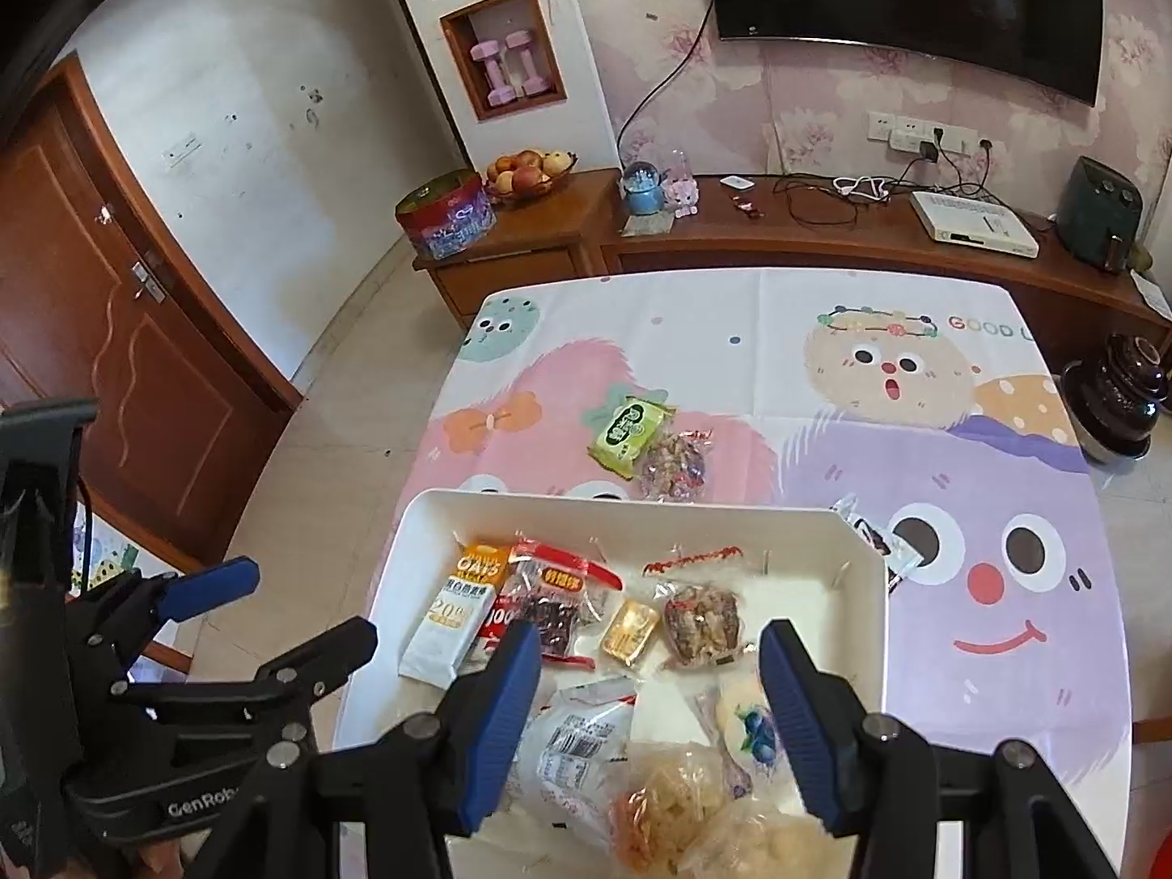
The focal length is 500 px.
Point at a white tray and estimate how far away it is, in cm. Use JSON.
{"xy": [523, 872], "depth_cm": 23.2}
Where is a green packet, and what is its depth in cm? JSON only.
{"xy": [617, 445], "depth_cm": 40.1}
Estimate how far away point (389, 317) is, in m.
1.863
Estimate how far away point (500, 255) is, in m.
1.064
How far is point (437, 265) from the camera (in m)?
1.086
